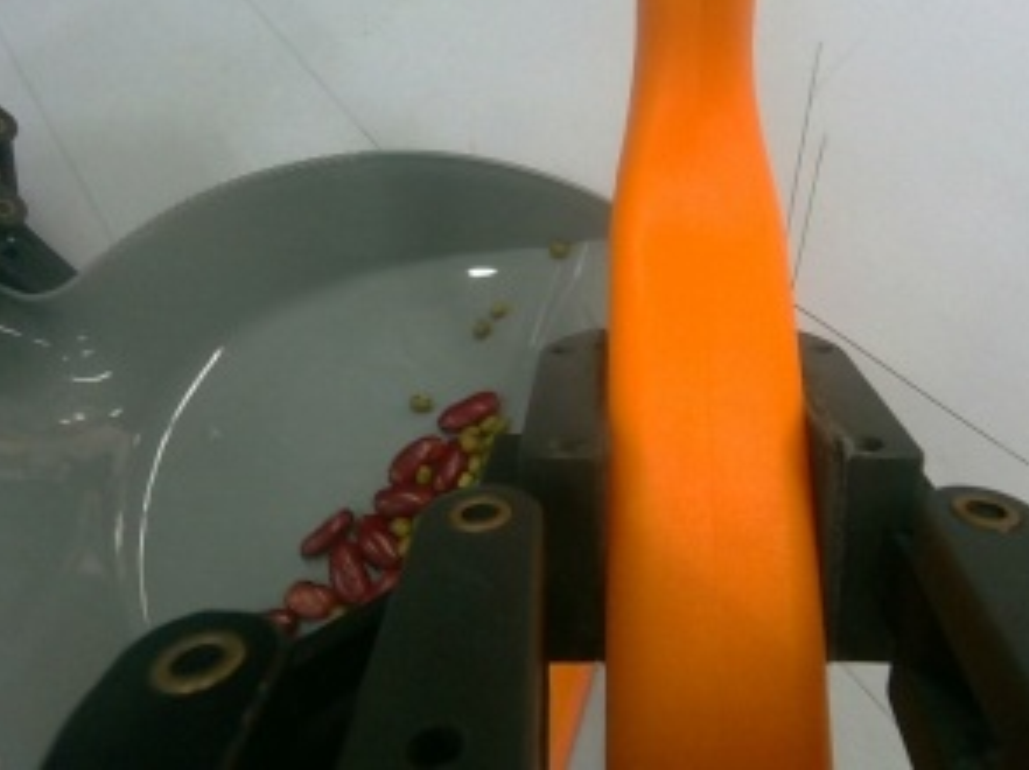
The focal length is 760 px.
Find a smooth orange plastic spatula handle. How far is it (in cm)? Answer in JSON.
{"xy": [715, 645], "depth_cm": 7.3}
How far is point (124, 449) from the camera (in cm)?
21.0
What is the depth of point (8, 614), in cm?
17.0
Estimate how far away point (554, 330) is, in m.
0.220
